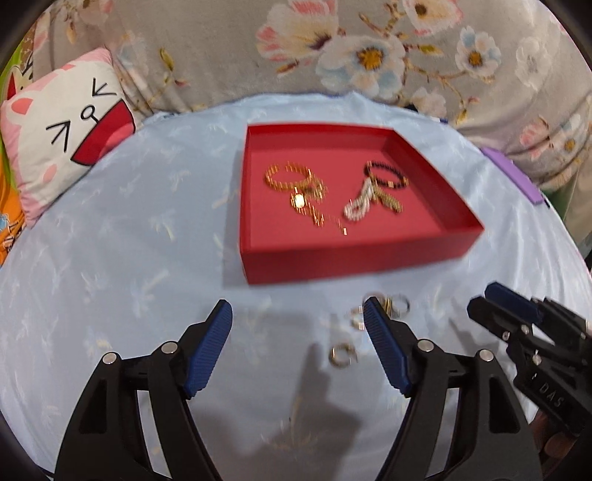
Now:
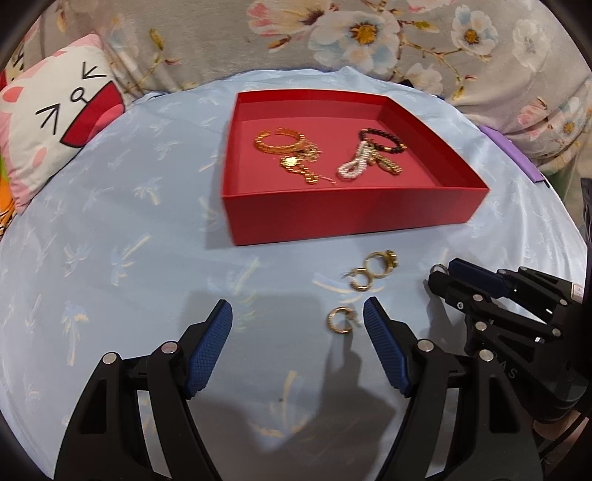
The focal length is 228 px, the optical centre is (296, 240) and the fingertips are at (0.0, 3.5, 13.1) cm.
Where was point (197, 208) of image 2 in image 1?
[212, 245]
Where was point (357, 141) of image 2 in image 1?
[362, 176]
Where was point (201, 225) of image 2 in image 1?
[217, 263]
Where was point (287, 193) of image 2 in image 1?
[296, 247]
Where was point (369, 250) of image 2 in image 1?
[369, 291]
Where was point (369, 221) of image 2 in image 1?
[371, 263]
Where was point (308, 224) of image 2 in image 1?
[315, 270]
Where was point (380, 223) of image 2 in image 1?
[382, 264]
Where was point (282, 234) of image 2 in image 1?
[292, 277]
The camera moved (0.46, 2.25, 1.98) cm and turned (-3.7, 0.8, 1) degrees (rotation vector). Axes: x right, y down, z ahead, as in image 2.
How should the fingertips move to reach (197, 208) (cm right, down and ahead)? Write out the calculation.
Match in image 1: (212, 245)
Lens distortion: too large to triangulate
Depth by eye ≈ 19.0 cm
Right of the camera ≈ -8.8 cm
Down from the camera ≈ -2.9 cm
From the fingertips = (right, down, depth) − fingertips = (-8.8, -2.9, 19.0) − (0.0, 3.5, 13.1) = (-8.8, -6.4, 5.9) cm
Would the fingertips close on that exact spot? no
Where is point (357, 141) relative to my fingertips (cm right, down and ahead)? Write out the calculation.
Match in image 1: (362, 176)
Lens distortion: too large to triangulate
Depth by eye ≈ 27.9 cm
Right of the camera ≈ 8.3 cm
Down from the camera ≈ -13.4 cm
From the fingertips = (right, down, depth) − fingertips = (8.3, -13.4, 27.9) − (0.0, 3.5, 13.1) = (8.3, -16.9, 14.8) cm
Would the fingertips close on that exact spot? no
